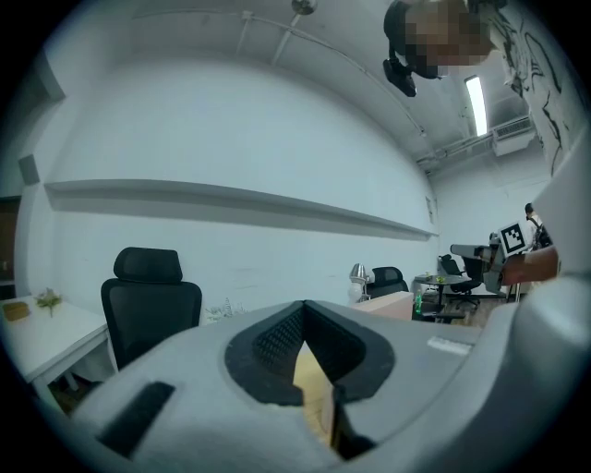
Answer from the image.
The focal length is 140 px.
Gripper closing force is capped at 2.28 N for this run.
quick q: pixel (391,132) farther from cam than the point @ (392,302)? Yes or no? Yes
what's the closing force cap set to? The closing force is capped at 2.28 N.
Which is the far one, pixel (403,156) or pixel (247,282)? pixel (403,156)
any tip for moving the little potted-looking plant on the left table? Grip low and gently, avoid crushing the leaves.
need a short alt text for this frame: Fisheye gripper view of a white-walled office workspace
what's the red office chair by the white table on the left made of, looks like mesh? Looks like mesh, but it's black, not red.
